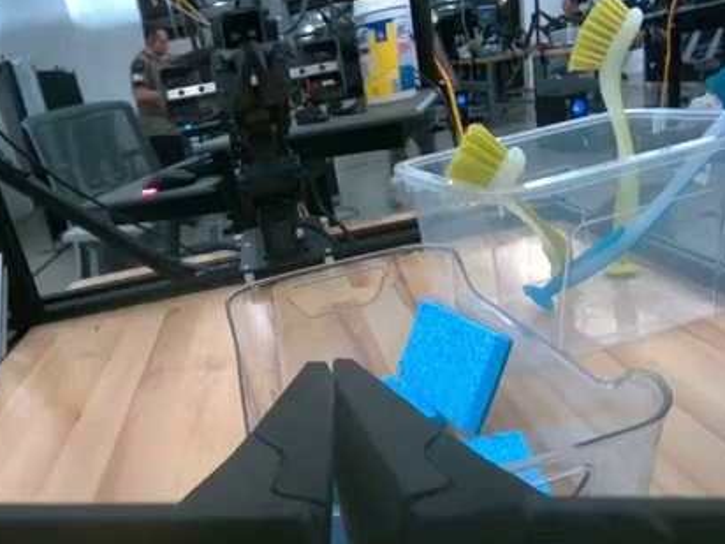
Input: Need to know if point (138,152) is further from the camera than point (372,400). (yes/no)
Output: yes
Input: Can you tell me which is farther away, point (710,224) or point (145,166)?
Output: point (145,166)
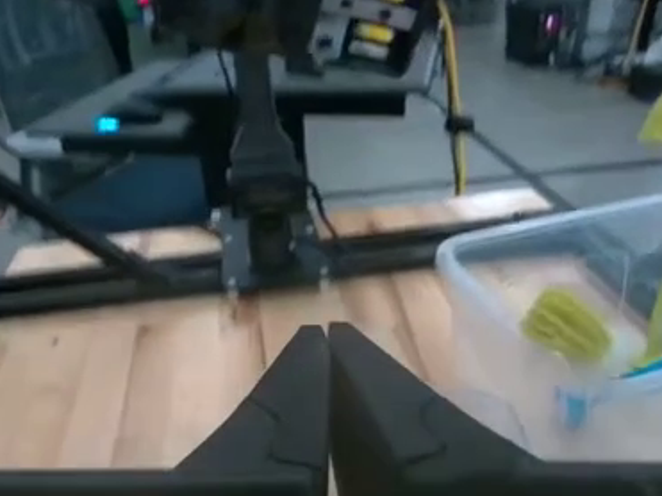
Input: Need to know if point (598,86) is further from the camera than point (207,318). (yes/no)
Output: yes
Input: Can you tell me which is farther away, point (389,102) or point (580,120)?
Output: point (580,120)
